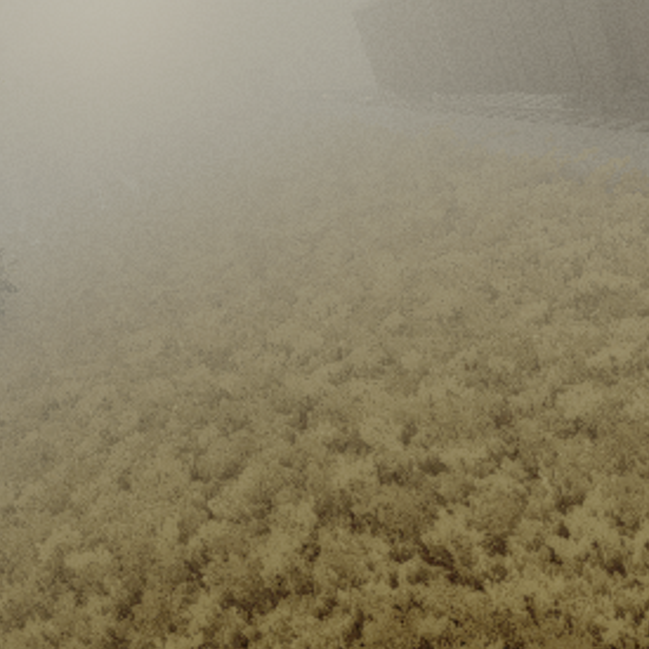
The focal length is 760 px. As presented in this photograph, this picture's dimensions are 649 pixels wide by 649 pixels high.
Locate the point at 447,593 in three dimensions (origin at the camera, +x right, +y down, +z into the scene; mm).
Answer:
(1113, 2641, 8016)

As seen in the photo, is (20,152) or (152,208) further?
(20,152)

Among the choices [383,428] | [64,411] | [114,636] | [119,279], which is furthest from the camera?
[119,279]

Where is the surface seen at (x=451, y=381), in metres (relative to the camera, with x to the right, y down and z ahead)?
(1.67, 0.77, 11.30)

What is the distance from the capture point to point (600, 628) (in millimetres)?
7252

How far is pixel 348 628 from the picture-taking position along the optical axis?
7.98 metres

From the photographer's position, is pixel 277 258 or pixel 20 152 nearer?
pixel 277 258

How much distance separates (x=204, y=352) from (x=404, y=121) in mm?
19433

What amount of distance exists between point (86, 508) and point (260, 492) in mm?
3153

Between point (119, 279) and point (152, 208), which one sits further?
point (152, 208)

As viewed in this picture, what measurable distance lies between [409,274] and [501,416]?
594 centimetres

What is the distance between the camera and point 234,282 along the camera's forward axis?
19.6m

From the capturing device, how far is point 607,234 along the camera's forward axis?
47.0 ft

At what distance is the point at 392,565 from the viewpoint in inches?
335

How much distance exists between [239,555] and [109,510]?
10.1ft

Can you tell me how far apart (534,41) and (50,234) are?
31.0 m

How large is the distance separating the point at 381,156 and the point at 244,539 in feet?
69.8

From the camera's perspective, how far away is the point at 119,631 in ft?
29.1

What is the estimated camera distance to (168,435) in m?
13.2

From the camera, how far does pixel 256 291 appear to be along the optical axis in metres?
19.1

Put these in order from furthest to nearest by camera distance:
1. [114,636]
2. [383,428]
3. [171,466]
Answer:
[171,466], [383,428], [114,636]
